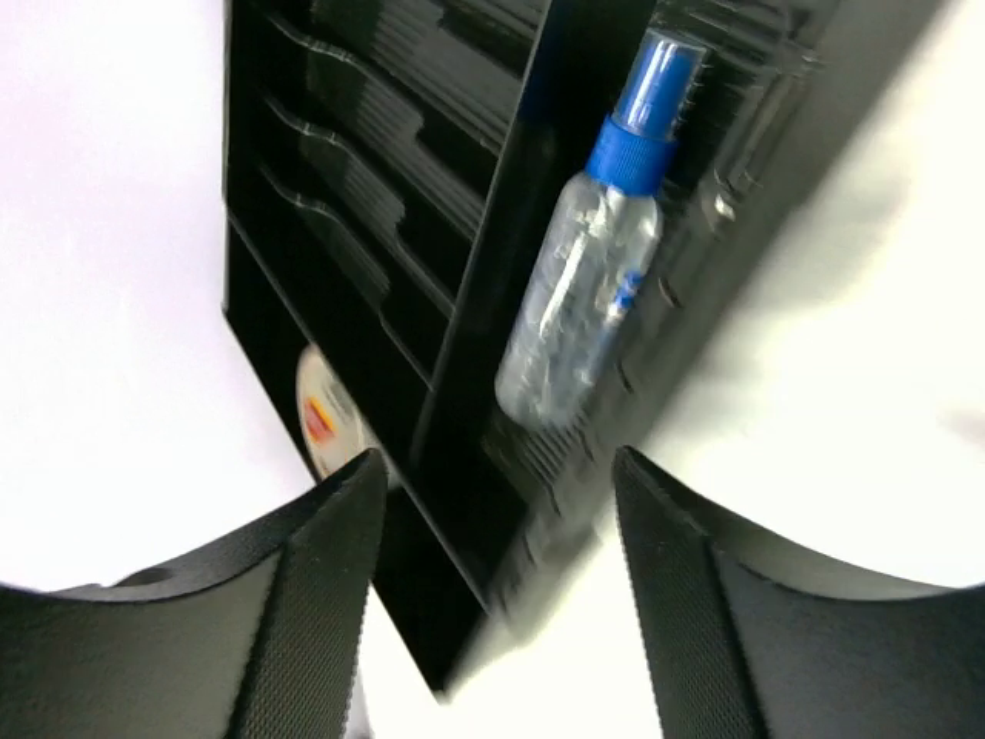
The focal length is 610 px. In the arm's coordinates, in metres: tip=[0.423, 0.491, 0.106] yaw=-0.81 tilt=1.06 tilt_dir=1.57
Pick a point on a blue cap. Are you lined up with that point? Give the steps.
Blue cap: at (633, 156)
Spot straight below the gripper: (600, 424)
Offset right in the picture ≈ -0.002 m
Offset up in the picture ≈ 0.073 m
Picture right, in the arm's axes = (cos(yaw), sin(yaw)) = (cos(-0.81), sin(-0.81)) = (0.689, -0.724)
Picture up, in the arm's axes = (-sin(yaw), cos(yaw)) = (0.724, 0.689)
Move = offset right · picture right + offset up · picture up = -0.002 · (0.689, -0.724) + 0.073 · (0.724, 0.689) = (0.051, 0.052) m
Goal = tip + move = (0.423, 0.491) + (0.051, 0.052) = (0.474, 0.543) m
Length of the move = √(0.051² + 0.052²) = 0.073 m
Lined up (within 0.02 m)? 0.073 ≥ 0.02, so no
